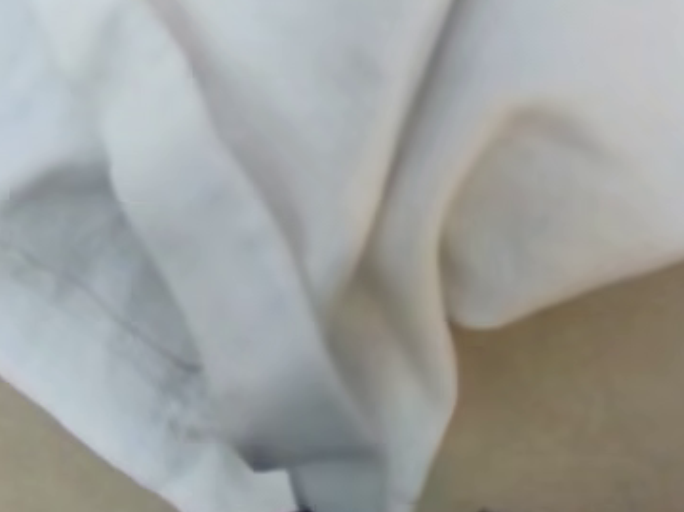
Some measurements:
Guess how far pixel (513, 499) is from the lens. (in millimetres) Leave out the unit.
151
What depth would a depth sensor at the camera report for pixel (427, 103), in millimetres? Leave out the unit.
111
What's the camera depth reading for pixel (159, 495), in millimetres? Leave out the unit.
139
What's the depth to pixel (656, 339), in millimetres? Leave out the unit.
141
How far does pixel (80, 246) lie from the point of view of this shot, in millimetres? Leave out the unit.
120
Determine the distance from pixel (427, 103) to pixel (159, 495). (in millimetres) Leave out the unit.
102
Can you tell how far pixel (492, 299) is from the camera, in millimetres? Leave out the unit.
112
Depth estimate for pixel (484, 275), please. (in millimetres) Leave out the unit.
112
